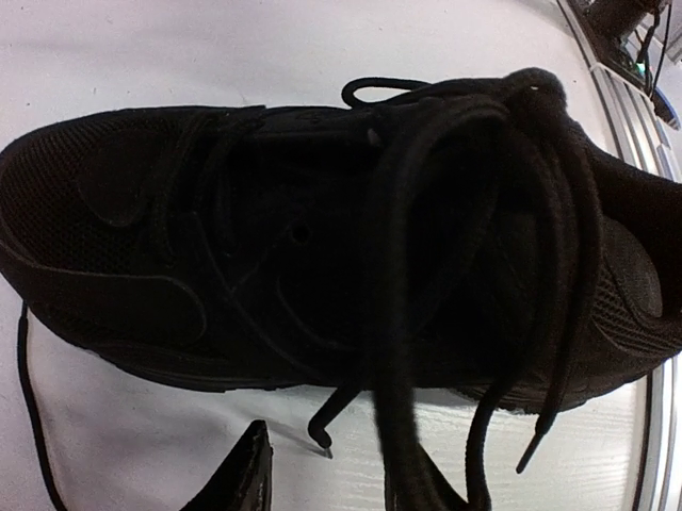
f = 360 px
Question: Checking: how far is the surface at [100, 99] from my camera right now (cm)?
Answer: 16.9 cm

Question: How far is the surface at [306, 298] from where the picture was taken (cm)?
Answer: 7.0 cm

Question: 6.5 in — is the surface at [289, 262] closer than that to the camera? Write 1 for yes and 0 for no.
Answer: 1

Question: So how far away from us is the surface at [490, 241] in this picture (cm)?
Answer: 6.2 cm

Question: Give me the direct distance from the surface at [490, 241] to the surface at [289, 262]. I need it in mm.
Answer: 38 mm

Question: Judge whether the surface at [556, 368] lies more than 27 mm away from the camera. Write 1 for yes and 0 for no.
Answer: 1

